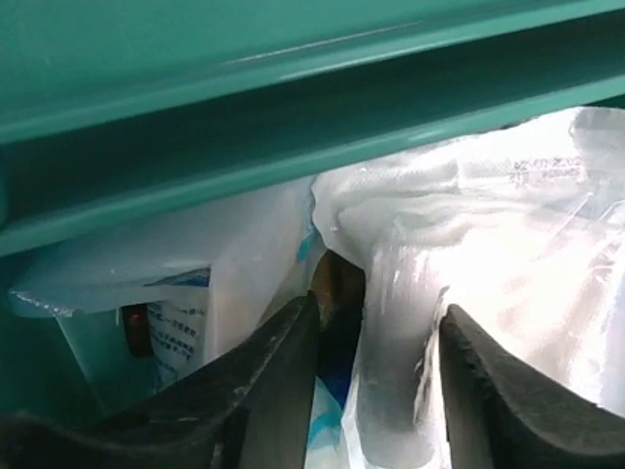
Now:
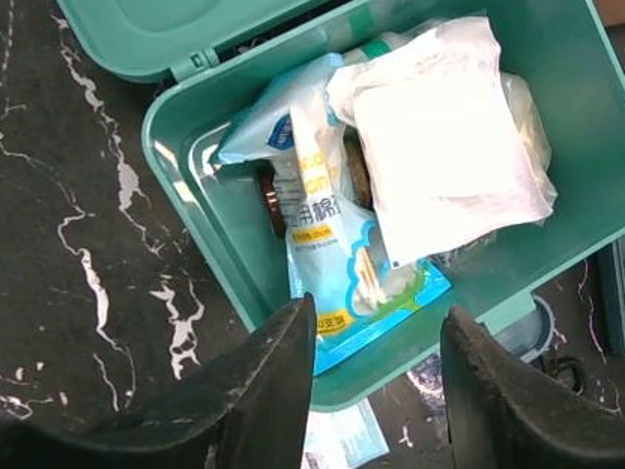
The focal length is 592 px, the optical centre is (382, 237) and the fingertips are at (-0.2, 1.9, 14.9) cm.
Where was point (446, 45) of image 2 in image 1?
[588, 152]
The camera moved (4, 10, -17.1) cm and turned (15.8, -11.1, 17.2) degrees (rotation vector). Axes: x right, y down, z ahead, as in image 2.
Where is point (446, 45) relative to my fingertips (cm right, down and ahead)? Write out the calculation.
Match in image 1: (588, 152)
Lens distortion: small
Without the rotation = (588, 152) rotated by (-15.8, 11.1, -17.2) degrees = (709, 234)
Parallax in x = 709 − 446 = 263 px
Pixels from centre = 709 − 382 = 327 px
Depth = (focal length × move right − pixels from centre × move ahead) ÷ parallax = (592 × 4 − 327 × (-17.1)) ÷ 263 = (2368 − (-5591.7)) ÷ 263 = 7959.7 ÷ 263 = 30.3 cm
Right of the camera = (x − centre x) × depth ÷ focal length = (446 − 382) × 30.3 ÷ 592 = 3.3 cm
Down from the camera = (y − centre y) × depth ÷ focal length = (45 − 237) × 30.3 ÷ 592 = -9.8 cm
From the fingertips = (right, down, depth) − fingertips = (3.3, -9.8, 30.3) − (-0.2, 1.9, 14.9) = (3.5, -11.7, 15.4) cm
If I closed now, would that point be between the fingertips? no
